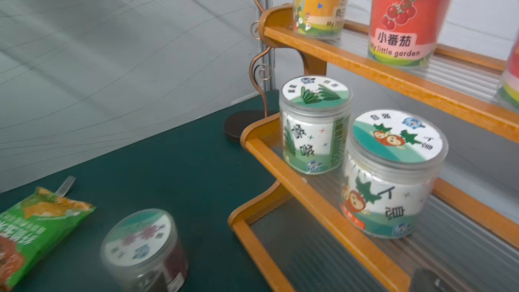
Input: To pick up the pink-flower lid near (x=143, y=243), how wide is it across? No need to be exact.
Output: Probably around 9 centimeters.
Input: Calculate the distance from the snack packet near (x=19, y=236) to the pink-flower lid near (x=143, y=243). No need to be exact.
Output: It comes to 22 centimeters.
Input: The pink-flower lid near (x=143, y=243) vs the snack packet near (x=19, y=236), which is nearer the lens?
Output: The closer one is the pink-flower lid.
